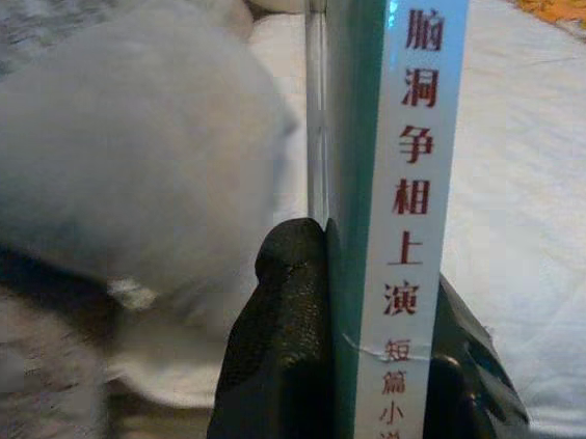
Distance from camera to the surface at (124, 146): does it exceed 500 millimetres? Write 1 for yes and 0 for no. 0
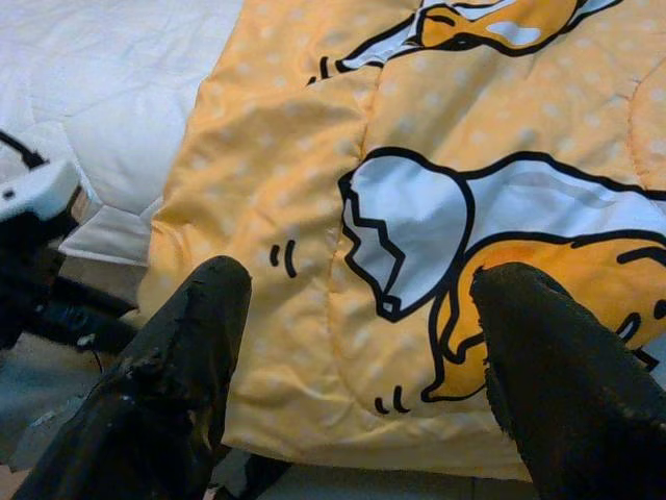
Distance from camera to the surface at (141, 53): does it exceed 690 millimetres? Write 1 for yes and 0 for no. 0
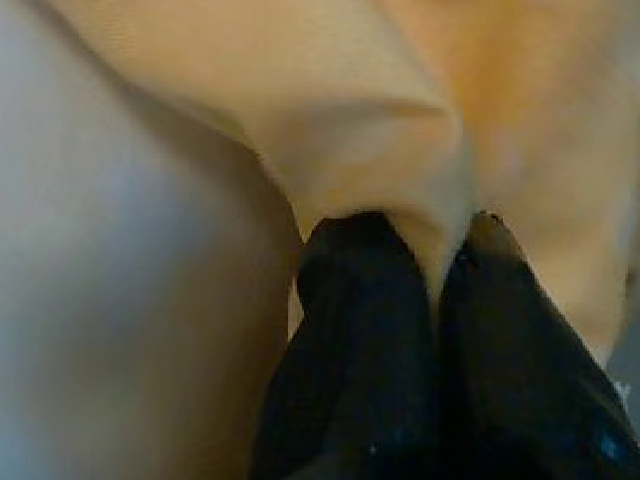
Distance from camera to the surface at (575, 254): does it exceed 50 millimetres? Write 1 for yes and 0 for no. 1
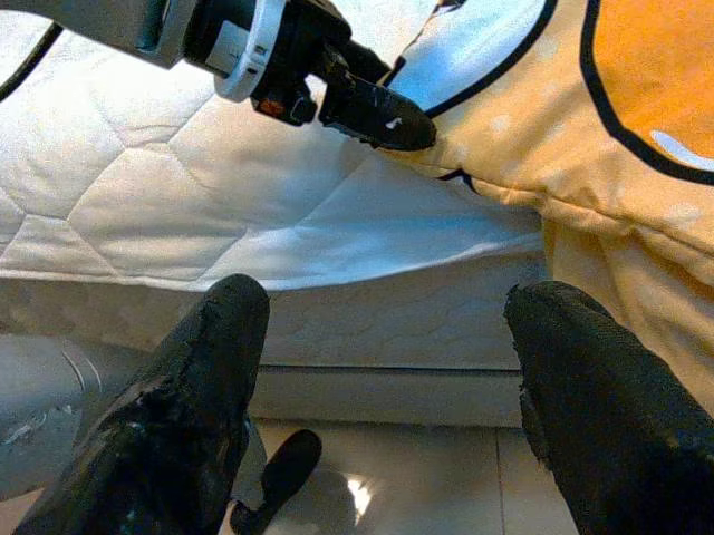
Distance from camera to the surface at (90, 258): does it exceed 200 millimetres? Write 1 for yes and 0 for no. 1
